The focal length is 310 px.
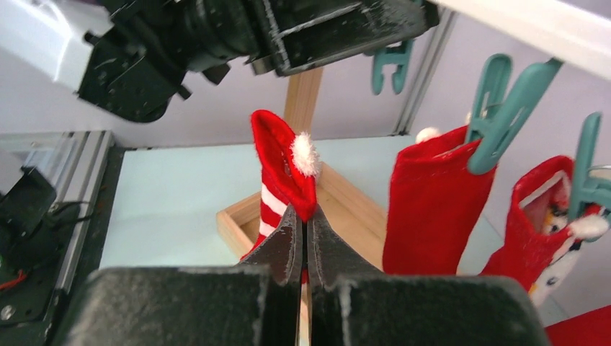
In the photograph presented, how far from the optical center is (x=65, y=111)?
0.631 meters

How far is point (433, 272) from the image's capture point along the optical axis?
19.3 centimetres

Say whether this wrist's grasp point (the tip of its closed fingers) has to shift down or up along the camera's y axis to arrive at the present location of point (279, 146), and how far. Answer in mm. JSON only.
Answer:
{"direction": "up", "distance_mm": 29}

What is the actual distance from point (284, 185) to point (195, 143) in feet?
2.223

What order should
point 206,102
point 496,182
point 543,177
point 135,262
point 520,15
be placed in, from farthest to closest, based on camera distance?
point 206,102 > point 496,182 > point 135,262 > point 543,177 > point 520,15

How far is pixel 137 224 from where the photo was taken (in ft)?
1.696

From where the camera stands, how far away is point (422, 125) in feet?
2.664

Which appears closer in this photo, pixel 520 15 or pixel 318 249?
pixel 318 249

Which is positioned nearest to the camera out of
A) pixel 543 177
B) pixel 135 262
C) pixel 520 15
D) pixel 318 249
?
pixel 318 249

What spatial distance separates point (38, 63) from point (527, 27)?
319 millimetres

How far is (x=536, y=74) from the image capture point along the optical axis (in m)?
0.130

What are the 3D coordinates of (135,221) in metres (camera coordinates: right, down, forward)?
(-0.292, 0.082, 0.521)

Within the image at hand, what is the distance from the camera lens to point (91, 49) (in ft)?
0.757

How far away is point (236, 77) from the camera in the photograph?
668mm

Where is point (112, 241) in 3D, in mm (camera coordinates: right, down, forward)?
(-311, 108, 489)

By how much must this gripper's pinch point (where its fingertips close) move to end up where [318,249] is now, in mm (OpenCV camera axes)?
(4, 5, -61)

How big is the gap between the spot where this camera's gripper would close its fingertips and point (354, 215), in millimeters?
449

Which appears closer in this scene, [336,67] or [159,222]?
[159,222]

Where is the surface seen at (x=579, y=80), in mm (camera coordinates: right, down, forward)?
(406, -139, 460)

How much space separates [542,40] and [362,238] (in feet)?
1.518

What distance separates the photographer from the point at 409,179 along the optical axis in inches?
6.12

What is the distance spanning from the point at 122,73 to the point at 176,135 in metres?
0.507

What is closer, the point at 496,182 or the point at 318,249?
the point at 318,249

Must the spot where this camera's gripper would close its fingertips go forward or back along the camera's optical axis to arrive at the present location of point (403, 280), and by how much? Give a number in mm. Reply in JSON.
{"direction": "back", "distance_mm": 116}

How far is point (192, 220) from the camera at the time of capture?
536mm

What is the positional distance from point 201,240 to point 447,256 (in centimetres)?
41.9

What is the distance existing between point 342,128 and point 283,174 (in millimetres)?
725
